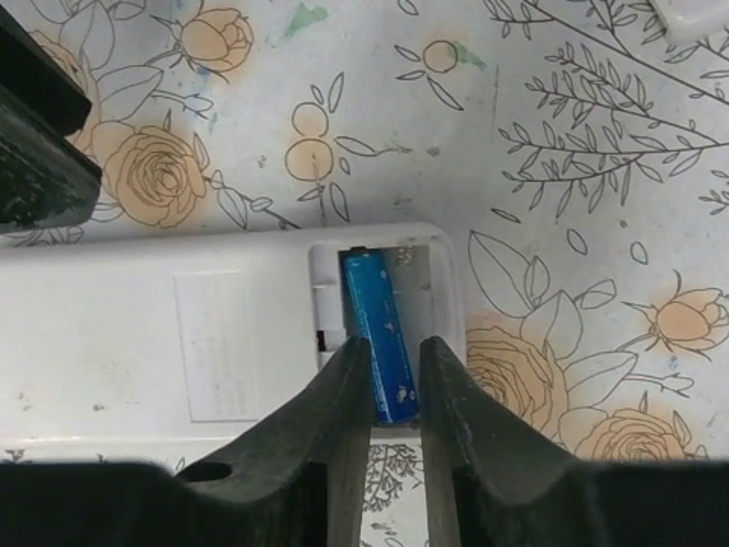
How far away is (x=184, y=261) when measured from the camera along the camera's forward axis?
16.2cm

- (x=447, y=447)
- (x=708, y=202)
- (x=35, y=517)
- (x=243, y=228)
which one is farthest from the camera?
(x=243, y=228)

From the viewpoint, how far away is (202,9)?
16.9 cm

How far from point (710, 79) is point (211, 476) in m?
0.143

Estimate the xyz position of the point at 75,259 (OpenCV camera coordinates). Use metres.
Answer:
(-0.075, -0.004, 0.173)

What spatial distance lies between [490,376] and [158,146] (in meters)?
0.107

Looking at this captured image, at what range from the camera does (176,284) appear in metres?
0.163

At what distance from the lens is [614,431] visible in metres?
0.168

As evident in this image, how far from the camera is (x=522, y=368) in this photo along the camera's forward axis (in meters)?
0.170

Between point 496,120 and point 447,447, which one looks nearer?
point 447,447

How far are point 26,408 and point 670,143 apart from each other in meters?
0.180

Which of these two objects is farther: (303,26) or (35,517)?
(303,26)

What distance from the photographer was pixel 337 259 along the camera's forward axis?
15.9cm

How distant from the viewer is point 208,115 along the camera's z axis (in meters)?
0.174

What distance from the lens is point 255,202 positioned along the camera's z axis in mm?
175

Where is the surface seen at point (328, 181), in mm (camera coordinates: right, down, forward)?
(-9, -24, 171)

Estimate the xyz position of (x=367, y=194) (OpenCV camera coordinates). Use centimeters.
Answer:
(0.1, -2.0, 17.0)

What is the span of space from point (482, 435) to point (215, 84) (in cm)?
12.3

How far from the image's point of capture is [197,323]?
6.47 inches

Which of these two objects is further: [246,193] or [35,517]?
[246,193]

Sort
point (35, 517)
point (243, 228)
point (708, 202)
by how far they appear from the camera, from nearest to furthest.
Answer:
point (35, 517) < point (708, 202) < point (243, 228)

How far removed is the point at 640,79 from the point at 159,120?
0.123m

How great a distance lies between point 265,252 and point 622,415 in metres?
0.100
